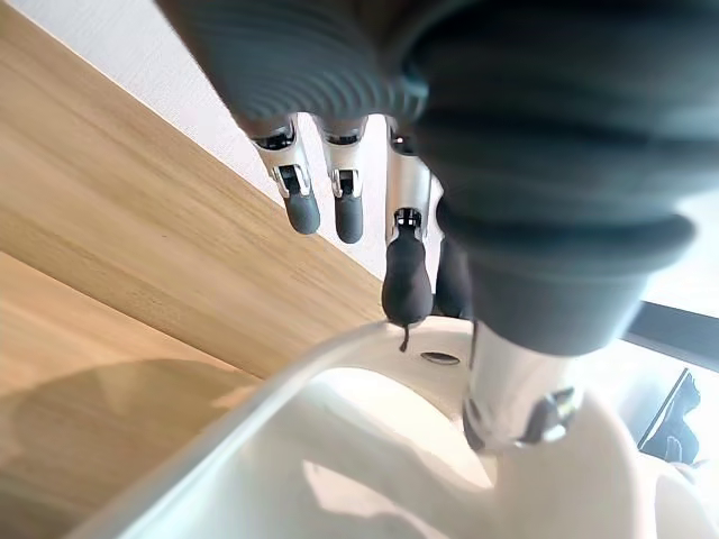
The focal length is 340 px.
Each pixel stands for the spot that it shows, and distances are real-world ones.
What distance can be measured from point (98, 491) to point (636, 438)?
28.9 centimetres

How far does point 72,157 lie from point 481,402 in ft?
0.47

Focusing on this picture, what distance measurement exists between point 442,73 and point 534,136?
0.02m

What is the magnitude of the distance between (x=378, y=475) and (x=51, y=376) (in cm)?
12.8

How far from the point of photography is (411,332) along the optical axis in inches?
4.15

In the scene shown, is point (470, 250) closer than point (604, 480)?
Yes

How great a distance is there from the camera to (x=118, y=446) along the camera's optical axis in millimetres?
87

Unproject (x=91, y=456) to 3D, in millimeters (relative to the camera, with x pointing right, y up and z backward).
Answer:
(-65, -42, -80)

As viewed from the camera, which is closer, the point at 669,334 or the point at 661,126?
the point at 661,126

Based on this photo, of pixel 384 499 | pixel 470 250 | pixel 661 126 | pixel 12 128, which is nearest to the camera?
pixel 661 126

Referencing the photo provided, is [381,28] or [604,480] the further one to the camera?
[604,480]

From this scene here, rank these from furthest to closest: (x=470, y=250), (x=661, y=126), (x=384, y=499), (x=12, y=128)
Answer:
(x=384, y=499) → (x=12, y=128) → (x=470, y=250) → (x=661, y=126)

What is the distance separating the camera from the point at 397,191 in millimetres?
96

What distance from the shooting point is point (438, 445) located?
0.536 ft

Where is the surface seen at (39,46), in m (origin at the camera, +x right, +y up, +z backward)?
(-0.102, 0.072, -0.103)

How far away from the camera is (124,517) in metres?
0.08

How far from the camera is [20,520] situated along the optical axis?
63mm

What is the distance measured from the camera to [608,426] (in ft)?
0.37

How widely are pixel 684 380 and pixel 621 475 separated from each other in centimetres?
14.0

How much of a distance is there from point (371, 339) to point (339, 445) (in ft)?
0.18

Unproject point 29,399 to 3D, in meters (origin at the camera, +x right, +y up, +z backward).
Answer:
(-0.078, -0.028, -0.078)

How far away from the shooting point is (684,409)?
7.98 inches

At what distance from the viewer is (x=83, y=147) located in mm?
111
